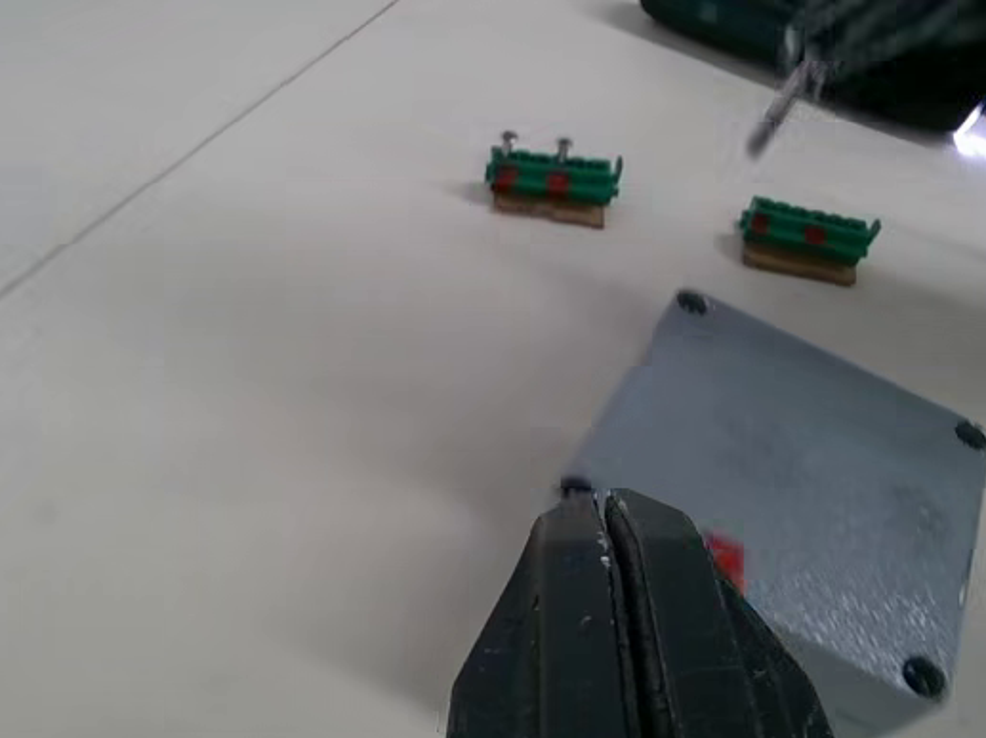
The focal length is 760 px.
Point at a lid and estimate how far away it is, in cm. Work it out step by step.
Pixel: (817, 479)
Opposite edges: (657, 330), (959, 634)
Size in pixels = √((959 − 657)² + (634 − 330)²) = 429 px
True size ≈ 8.4 cm
Distance from the camera = focal length × true size / size in pixels = 760 × 8.4 / 429 = 14.9 cm
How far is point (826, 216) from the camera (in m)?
0.282
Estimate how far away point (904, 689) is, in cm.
12.8
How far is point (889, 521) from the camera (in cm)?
14.7
